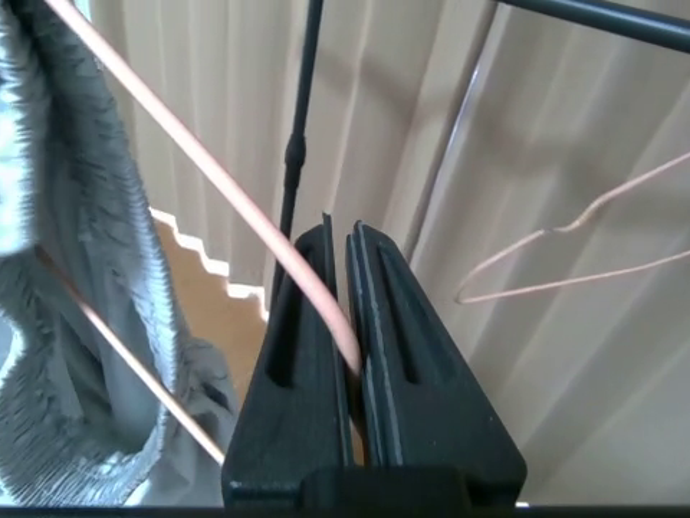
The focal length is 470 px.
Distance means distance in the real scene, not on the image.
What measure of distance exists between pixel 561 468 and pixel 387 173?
742mm

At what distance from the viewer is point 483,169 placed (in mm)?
800

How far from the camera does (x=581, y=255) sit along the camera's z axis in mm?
781

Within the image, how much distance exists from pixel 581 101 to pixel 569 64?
5.3cm

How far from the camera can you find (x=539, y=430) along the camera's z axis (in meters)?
1.026

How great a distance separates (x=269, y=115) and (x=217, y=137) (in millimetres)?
229

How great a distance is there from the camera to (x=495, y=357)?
995 mm

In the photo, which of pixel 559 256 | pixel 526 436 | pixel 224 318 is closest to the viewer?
pixel 559 256

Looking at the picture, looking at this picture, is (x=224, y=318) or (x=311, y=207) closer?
(x=311, y=207)

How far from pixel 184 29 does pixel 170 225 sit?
726 mm

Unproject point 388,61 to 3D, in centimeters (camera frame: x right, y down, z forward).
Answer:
(7.3, -33.0, 78.7)

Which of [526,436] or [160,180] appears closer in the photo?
[526,436]

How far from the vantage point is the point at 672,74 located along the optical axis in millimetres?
592

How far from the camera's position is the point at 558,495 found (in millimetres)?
1087

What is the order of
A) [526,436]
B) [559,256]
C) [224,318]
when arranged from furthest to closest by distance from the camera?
1. [224,318]
2. [526,436]
3. [559,256]

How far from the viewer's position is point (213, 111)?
1123mm

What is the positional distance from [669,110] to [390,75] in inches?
15.70

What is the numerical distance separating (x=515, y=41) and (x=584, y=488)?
918 millimetres

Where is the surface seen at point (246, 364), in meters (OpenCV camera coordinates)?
(-0.278, 0.300, 1.306)

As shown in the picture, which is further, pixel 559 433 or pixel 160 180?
pixel 160 180

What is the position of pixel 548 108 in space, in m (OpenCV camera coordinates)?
(0.292, -0.216, 0.692)

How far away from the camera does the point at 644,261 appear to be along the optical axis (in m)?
0.731

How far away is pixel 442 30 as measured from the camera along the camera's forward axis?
28.18 inches
